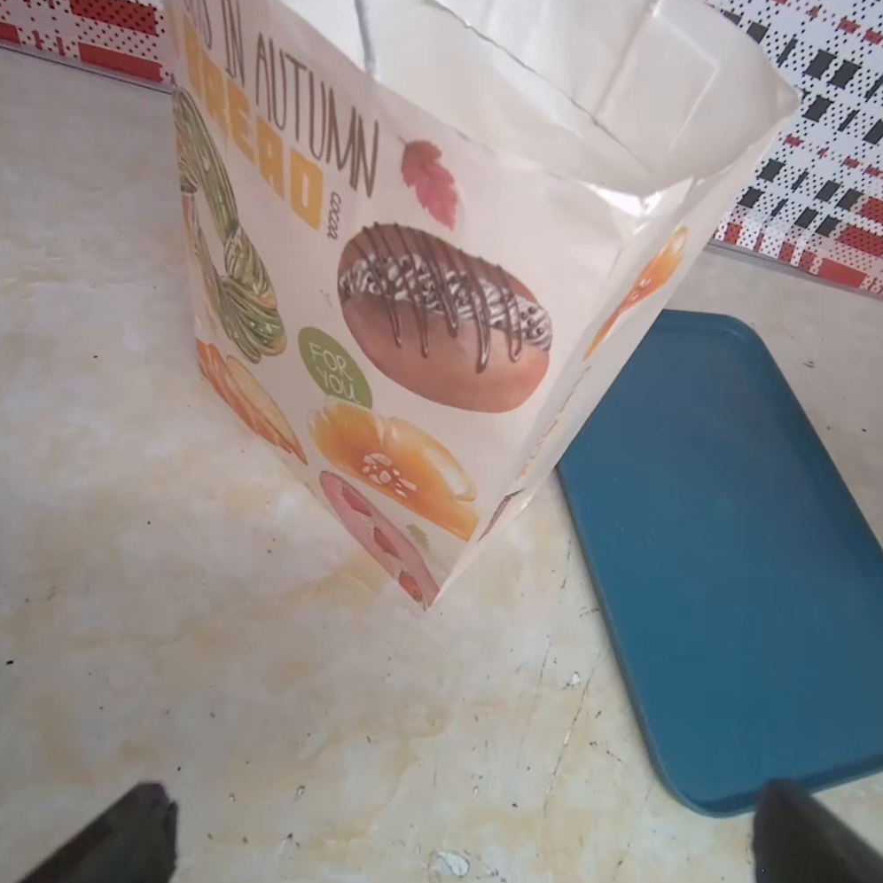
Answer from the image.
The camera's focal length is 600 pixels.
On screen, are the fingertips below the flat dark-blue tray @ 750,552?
Yes.
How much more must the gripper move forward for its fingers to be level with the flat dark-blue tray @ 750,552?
Approx. 31.6 centimetres.
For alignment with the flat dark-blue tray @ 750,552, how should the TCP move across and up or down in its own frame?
It's 22.0 centimetres to the right and 16.2 centimetres down.
